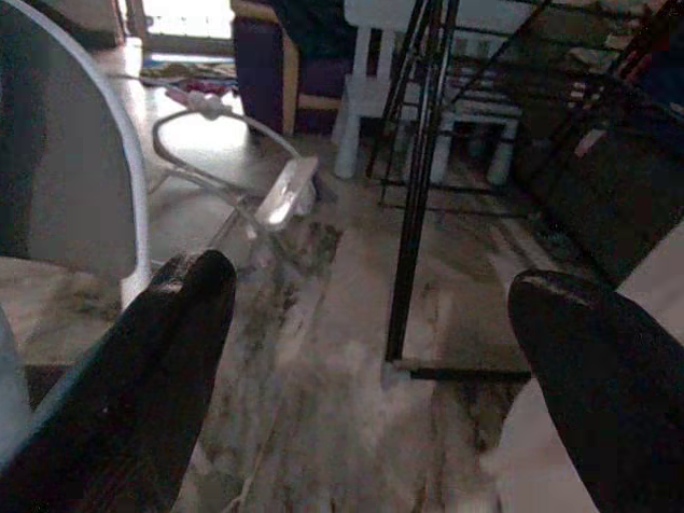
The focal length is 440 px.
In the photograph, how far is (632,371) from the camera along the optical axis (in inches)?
2.53

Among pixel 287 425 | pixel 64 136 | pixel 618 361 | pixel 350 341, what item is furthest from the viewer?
pixel 350 341

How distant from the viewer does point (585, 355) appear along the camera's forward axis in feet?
0.248

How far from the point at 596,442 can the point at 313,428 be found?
2.605 feet

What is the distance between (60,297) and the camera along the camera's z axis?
95.2 cm

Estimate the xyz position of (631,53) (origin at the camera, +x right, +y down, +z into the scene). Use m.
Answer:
(0.693, -0.486, 1.035)

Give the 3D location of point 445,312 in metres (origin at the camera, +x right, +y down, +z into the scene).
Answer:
(0.254, 0.137, 1.075)

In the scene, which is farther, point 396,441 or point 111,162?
point 396,441

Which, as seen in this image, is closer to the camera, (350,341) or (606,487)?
(606,487)

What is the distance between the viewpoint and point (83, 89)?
27.7 centimetres

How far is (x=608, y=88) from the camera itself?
1.084m

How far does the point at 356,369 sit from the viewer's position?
2.993 ft

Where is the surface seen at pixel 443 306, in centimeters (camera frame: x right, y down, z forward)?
(25.2, 12.5, 109.1)

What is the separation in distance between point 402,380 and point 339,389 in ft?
0.437

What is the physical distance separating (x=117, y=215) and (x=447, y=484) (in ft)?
2.360

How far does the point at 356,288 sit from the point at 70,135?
850mm

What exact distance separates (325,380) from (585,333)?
0.847 meters

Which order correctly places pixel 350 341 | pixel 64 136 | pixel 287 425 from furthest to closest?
pixel 350 341
pixel 287 425
pixel 64 136

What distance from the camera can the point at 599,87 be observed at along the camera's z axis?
3.675 feet

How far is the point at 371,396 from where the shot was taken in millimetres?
871

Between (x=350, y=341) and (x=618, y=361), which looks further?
(x=350, y=341)

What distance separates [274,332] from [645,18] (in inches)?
44.38

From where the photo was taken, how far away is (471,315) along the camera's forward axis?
1080 mm
